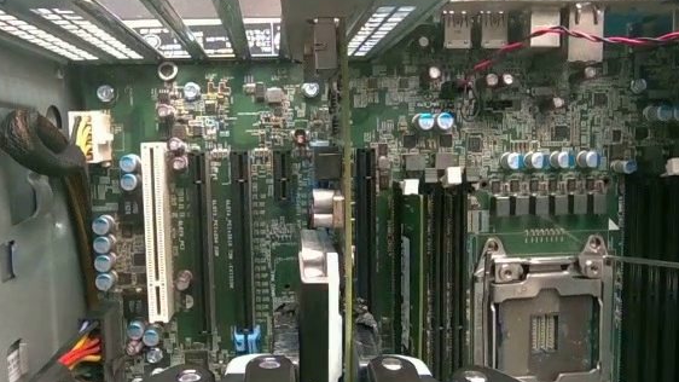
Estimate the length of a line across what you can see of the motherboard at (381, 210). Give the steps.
True size ~ 27.5 cm
Edge pixels: (92, 189), (623, 228)
Size in pixels = sqrt((623 - 92)**2 + (228 - 189)**2) = 532 px
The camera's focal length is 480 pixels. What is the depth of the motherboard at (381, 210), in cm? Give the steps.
Distance from the camera = focal length * true size / size in pixels = 480 * 27.5 / 532 = 24.8 cm
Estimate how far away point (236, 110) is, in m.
0.23
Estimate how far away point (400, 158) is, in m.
0.24
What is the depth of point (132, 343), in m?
0.23
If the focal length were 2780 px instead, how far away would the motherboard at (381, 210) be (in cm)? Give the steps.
Distance from the camera = focal length * true size / size in pixels = 2780 * 27.5 / 532 = 143.7 cm
